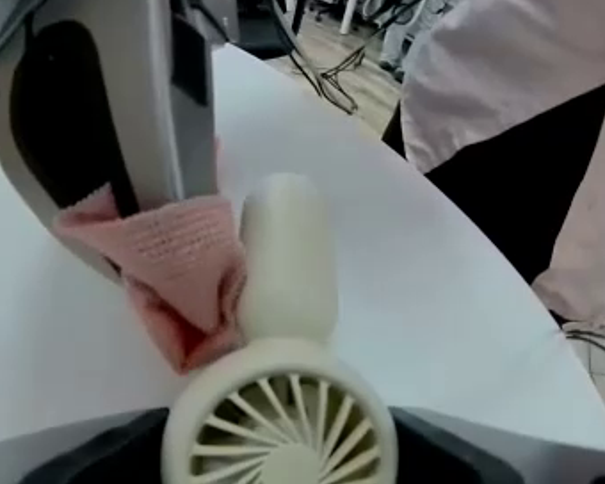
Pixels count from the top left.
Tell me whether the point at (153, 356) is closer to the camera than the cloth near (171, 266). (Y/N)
N

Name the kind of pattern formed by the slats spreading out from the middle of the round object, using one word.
Radial

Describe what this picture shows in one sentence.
A cream handheld fan lies on a white table beside a pink cloth at a grey and black gripper, with a person in pale clothing standing near the table's edge.

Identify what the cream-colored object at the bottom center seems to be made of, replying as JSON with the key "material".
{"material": "plastic"}

